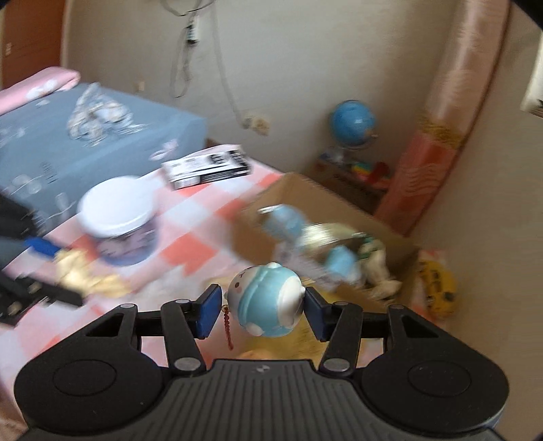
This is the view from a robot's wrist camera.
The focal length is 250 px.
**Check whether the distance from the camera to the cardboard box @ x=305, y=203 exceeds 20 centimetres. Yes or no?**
Yes.

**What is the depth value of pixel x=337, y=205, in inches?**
Around 14.0 inches.

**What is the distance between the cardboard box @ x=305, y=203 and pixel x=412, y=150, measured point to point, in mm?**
Around 568 millimetres.

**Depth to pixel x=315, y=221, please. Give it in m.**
Around 0.387 metres.

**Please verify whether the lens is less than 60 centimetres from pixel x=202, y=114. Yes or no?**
No.

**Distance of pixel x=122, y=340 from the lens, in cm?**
Around 6.1 centimetres.

